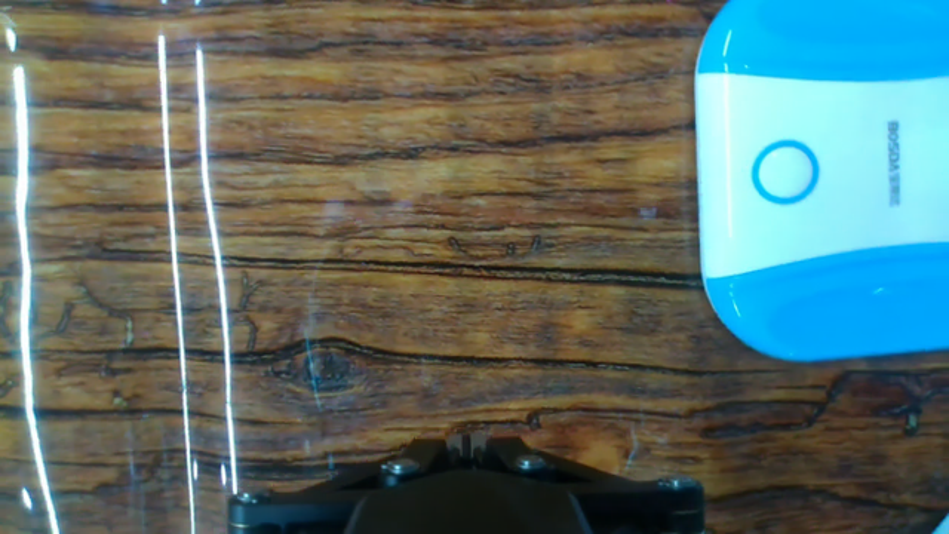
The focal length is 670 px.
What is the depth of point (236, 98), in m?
0.293
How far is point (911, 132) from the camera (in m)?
0.276
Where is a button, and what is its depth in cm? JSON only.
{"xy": [786, 171], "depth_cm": 27.9}
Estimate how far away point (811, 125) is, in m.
0.277
